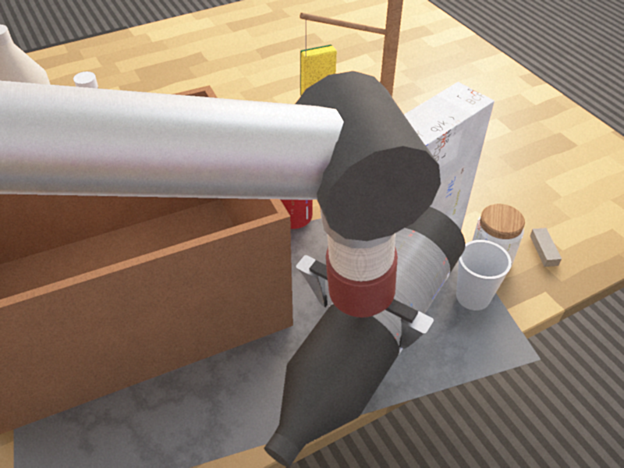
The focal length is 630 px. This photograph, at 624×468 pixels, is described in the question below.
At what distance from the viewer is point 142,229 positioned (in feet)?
3.346

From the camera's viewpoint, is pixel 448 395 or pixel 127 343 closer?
pixel 127 343

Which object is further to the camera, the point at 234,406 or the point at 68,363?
the point at 234,406

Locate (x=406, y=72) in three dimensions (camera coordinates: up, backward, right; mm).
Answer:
(349, -1353, 204)

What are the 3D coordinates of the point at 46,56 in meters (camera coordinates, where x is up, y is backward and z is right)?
(0.393, -1.389, -0.588)

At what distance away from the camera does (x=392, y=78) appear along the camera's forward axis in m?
1.125

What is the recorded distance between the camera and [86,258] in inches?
38.44

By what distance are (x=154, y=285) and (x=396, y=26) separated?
61.6 centimetres

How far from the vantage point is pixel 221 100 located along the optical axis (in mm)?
405

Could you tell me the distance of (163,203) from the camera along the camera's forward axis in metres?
1.024

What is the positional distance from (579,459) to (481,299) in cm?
78.6

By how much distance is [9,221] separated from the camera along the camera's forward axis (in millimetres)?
922

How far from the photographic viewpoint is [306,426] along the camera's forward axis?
58.5cm

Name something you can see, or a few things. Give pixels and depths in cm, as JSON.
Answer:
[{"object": "cup", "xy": [483, 264], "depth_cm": 91.7}, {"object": "block", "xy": [545, 247], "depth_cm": 97.9}, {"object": "sponge", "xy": [316, 65], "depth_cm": 105.2}, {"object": "bottle", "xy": [360, 345], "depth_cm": 60.8}]

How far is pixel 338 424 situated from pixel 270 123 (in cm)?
32.7

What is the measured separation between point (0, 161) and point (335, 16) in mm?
1293

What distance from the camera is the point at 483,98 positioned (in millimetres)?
782

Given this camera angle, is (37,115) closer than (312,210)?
Yes
